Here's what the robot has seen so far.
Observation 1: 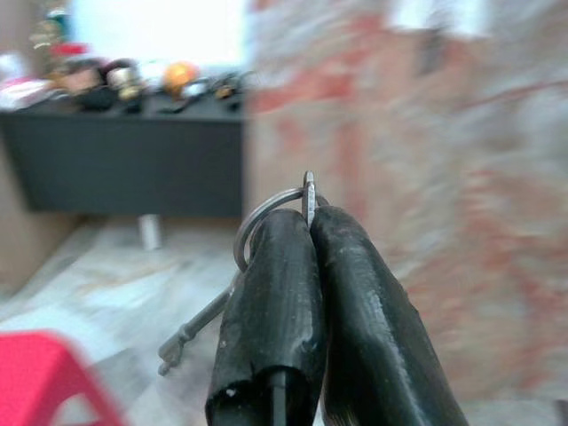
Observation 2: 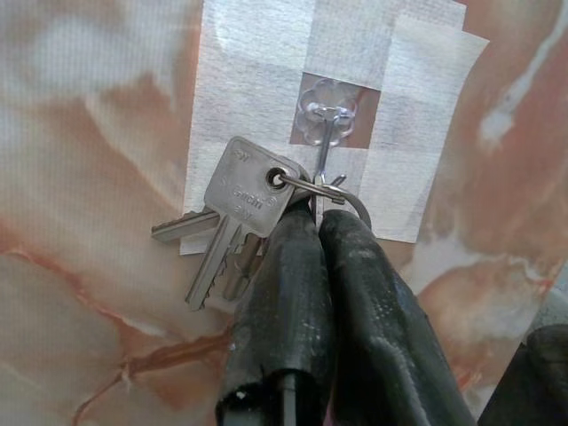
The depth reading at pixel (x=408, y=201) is 14.6 centimetres.
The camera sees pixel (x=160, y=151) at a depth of 11.1 centimetres.
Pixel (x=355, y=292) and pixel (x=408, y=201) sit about 9.4 centimetres from each other.
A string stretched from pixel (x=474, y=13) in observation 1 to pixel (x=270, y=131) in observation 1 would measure 24.5 centimetres.
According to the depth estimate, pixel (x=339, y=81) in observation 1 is 39.2 centimetres from the camera.
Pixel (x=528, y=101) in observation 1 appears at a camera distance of 41.6 centimetres.
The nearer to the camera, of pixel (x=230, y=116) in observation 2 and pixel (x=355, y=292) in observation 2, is pixel (x=355, y=292) in observation 2.
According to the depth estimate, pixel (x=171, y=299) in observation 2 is 13.2 centimetres from the camera.
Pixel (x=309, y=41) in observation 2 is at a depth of 11.3 centimetres.
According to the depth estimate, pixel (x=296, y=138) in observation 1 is 41.9 centimetres from the camera.
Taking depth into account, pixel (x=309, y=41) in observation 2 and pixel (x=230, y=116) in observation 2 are 3.4 centimetres apart.
